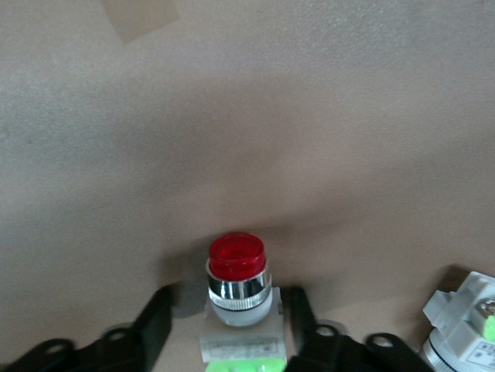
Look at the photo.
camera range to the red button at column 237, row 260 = 0.121 metres
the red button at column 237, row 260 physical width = 0.023 metres
